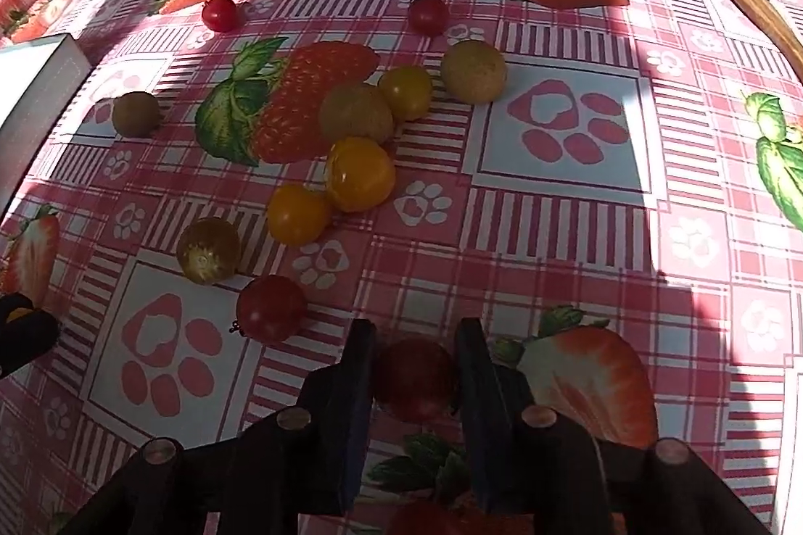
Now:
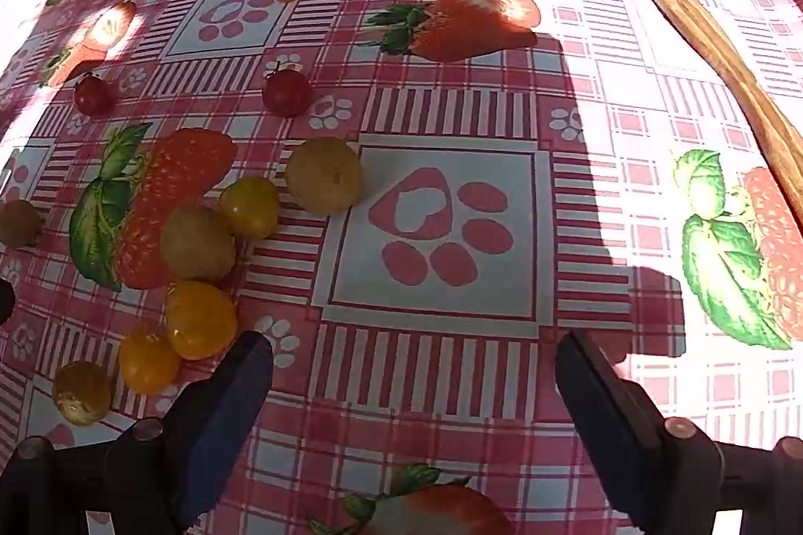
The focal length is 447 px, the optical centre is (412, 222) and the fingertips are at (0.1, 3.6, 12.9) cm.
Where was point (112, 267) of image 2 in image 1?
[248, 147]
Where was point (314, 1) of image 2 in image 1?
out of view
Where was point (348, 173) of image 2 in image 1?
[499, 68]
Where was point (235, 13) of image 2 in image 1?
out of view
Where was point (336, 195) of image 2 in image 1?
[488, 84]
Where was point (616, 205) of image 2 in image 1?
[704, 121]
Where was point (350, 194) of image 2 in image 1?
[497, 88]
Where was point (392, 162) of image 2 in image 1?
[523, 73]
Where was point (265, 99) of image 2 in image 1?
[410, 19]
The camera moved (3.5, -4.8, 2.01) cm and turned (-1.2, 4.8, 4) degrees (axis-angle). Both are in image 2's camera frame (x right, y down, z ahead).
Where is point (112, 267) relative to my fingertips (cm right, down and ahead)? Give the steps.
Same point in image 1: (248, 147)
Lens distortion: too large to triangulate
Depth ≈ 15.0 cm
Right of the camera ≈ -12.0 cm
Down from the camera ≈ 1.8 cm
Offset = (right, down, depth) - fingertips = (-12.0, 1.8, 15.0) - (0.1, 3.6, 12.9) = (-12.1, -1.8, 2.1) cm
Would the fingertips close on that exact spot? no
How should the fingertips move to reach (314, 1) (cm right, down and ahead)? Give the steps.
Same point in image 1: out of view, so can't triangulate
Depth ≈ 21.4 cm
Right of the camera ≈ -5.2 cm
Down from the camera ≈ -11.8 cm
Offset = (right, down, depth) - fingertips = (-5.2, -11.8, 21.4) - (0.1, 3.6, 12.9) = (-5.3, -15.4, 8.5) cm
Would the fingertips close on that exact spot? no
